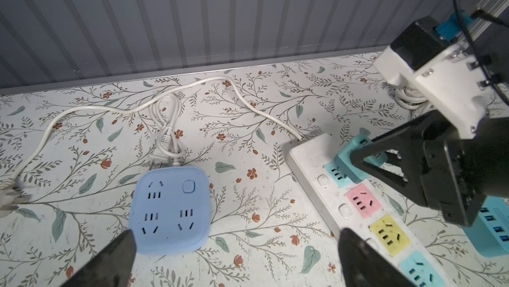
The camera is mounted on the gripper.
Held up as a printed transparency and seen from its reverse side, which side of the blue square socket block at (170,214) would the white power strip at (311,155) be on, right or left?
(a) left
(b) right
a
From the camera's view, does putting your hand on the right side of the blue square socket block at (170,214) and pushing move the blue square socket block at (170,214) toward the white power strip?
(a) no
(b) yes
a
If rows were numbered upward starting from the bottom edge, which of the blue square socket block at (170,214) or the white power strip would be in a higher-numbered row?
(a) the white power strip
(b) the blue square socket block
a
